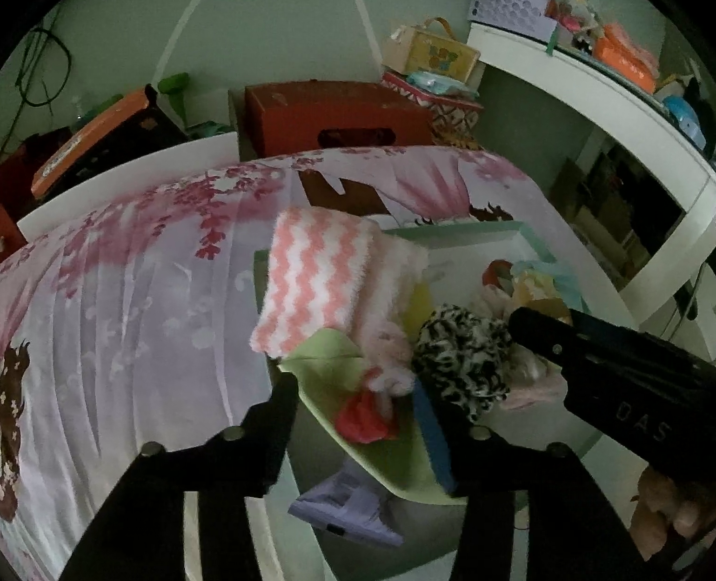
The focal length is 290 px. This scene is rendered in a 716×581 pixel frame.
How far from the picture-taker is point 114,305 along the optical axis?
187mm

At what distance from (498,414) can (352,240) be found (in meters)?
0.164

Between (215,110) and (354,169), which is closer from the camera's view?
(354,169)

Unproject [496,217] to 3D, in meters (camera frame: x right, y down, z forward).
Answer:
(0.181, -0.097, 0.335)

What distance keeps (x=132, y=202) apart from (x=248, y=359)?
0.922 feet

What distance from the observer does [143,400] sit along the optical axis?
0.490 feet

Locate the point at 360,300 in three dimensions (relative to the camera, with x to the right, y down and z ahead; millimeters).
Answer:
(1, 5, 149)

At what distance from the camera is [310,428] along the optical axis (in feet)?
0.533

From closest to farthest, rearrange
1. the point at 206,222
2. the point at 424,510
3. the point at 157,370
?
the point at 424,510 → the point at 157,370 → the point at 206,222

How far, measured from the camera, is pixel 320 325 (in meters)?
0.145

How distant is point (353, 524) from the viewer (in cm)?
10.6

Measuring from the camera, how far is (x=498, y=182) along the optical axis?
399 millimetres

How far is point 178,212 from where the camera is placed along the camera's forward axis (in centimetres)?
26.6

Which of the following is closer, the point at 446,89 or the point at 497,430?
the point at 497,430

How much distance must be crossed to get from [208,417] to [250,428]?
111 millimetres

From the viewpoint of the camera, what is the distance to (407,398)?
138 millimetres

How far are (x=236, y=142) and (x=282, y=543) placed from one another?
1.428 feet
